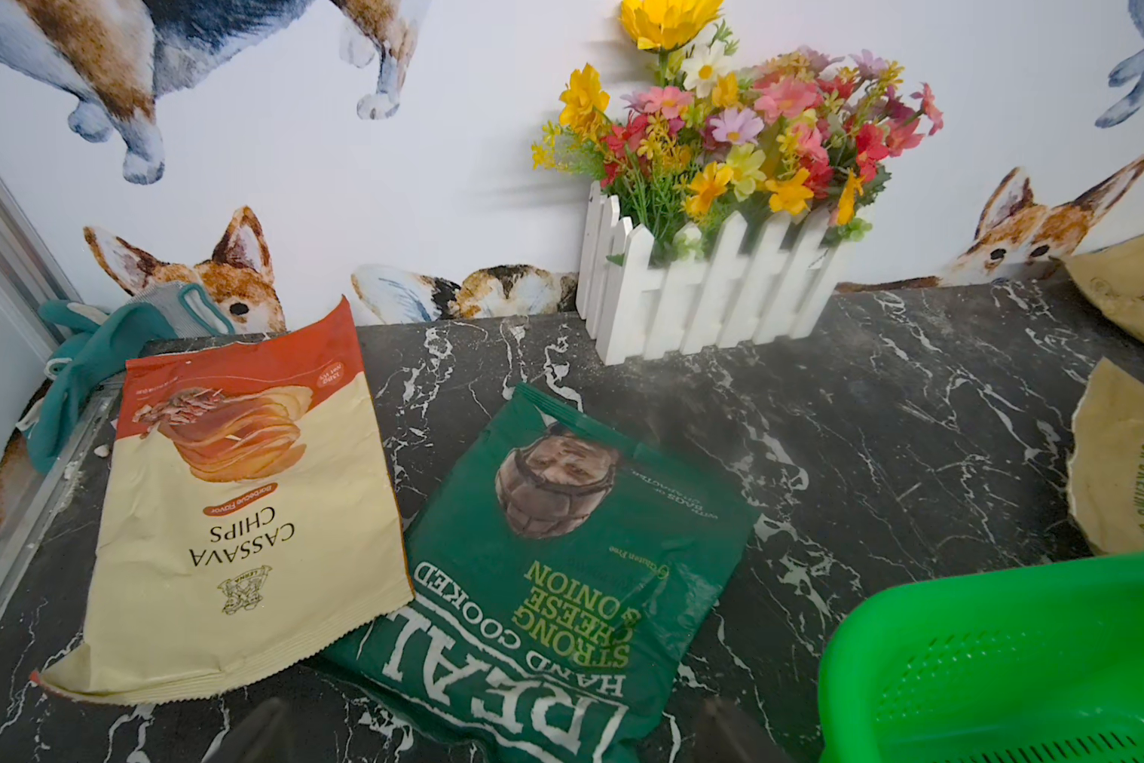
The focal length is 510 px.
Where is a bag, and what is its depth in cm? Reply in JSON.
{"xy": [573, 544], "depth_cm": 30.1}
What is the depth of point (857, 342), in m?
0.468
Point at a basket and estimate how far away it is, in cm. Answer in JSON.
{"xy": [1030, 699], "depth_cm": 24.9}
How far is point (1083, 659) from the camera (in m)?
0.235
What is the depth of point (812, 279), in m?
0.422
